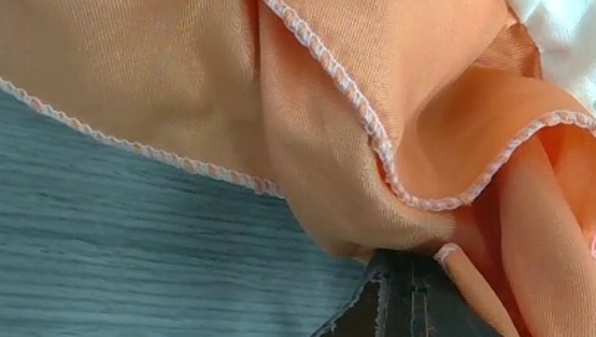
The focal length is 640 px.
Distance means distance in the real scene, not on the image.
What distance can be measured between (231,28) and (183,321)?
125mm

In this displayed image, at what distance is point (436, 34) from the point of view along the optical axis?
0.364ft

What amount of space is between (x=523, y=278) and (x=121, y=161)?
13.0 cm

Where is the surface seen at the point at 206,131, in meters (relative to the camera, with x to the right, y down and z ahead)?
(-0.017, -0.007, 0.130)

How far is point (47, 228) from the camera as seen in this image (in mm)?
195

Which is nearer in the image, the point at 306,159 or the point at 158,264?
the point at 306,159

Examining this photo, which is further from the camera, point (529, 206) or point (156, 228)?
point (156, 228)

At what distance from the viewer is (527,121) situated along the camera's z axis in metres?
0.111

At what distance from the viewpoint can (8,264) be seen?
0.192 m

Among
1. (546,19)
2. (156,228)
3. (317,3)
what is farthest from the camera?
(156,228)

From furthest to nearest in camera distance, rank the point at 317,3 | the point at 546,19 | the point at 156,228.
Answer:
the point at 156,228 > the point at 546,19 > the point at 317,3

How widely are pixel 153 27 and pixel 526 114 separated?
2.59 inches

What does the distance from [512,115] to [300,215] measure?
0.045 metres

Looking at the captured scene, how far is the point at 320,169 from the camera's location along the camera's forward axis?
114 millimetres

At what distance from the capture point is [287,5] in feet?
0.338

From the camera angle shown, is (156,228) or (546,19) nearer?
(546,19)

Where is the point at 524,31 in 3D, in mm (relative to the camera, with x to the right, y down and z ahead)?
(49, -30, 133)

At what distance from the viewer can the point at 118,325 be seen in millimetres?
203

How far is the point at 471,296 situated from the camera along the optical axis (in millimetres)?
114

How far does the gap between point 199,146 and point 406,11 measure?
51 millimetres

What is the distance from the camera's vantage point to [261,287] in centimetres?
21.9

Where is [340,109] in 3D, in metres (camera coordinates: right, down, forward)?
(0.007, -0.010, 0.106)

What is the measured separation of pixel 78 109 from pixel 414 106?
59mm
